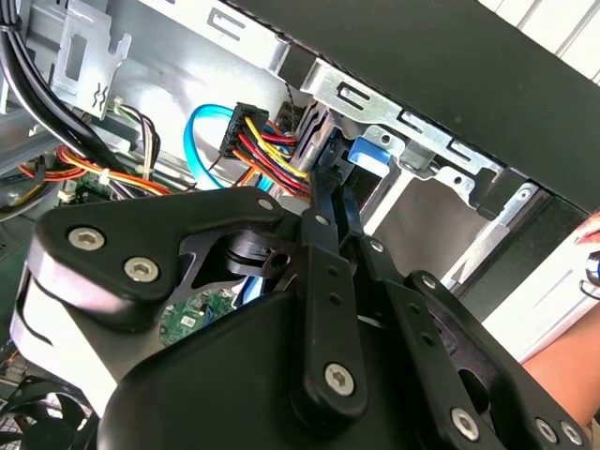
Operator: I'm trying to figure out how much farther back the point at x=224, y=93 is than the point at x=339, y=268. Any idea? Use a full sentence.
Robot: The depth gap between the point at x=339, y=268 and the farther point at x=224, y=93 is 19.1 centimeters.
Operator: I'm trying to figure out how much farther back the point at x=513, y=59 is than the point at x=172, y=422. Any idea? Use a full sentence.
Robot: The depth gap between the point at x=172, y=422 and the farther point at x=513, y=59 is 6.4 centimeters.
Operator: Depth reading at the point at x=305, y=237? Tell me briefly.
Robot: The scene depth at the point at x=305, y=237 is 10.8 centimeters.
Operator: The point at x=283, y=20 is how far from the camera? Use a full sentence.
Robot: As far as I can tell, the point at x=283, y=20 is 11.2 centimeters from the camera.
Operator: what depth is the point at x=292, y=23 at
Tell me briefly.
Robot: The point at x=292, y=23 sits 11.2 centimeters from the camera.
